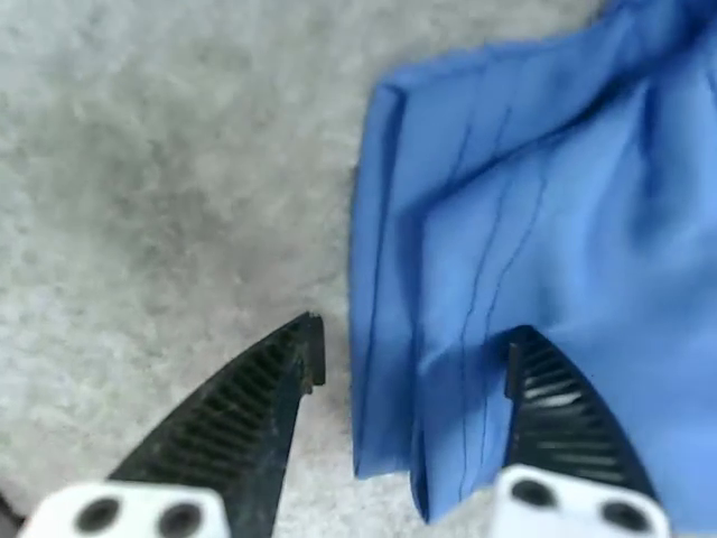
closer to camera (the surface at (x=157, y=380) vs the surface at (x=215, y=155))	The surface at (x=215, y=155)
the surface at (x=165, y=397) z-depth	6 inches
the surface at (x=399, y=315) z-depth	5 inches
